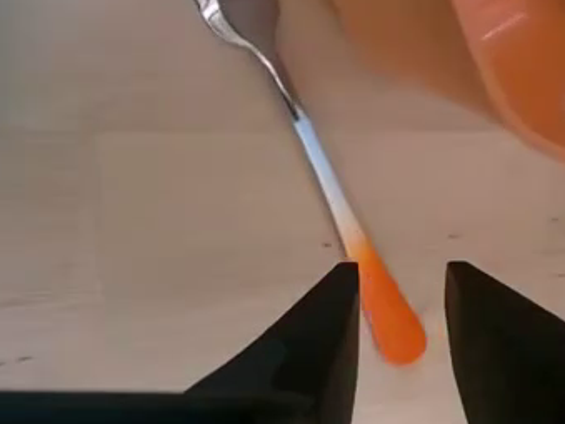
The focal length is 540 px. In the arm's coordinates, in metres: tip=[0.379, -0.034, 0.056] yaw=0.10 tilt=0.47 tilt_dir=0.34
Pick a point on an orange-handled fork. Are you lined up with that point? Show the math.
Orange-handled fork: at (310, 157)
Going straight down, the gripper lands at: (292, 208)
Offset right in the image ≈ 0.006 m
Offset up in the image ≈ 0.014 m
Image right, in the arm's axes = (cos(yaw), sin(yaw)) = (cos(0.10), sin(0.10)) = (0.995, 0.100)
Image up, in the arm's axes = (-sin(yaw), cos(yaw)) = (-0.100, 0.995)
Move = offset right × image right + offset up × image up = 0.006 × (0.995, 0.100) + 0.014 × (-0.100, 0.995) = (0.005, 0.015) m
Goal = tip + move = (0.379, -0.034) + (0.005, 0.015) = (0.384, -0.019) m
Distance to move = √(0.005² + 0.015²) = 0.016 m
Lined up (within 0.02 m)? 0.016 < 0.02, so yes
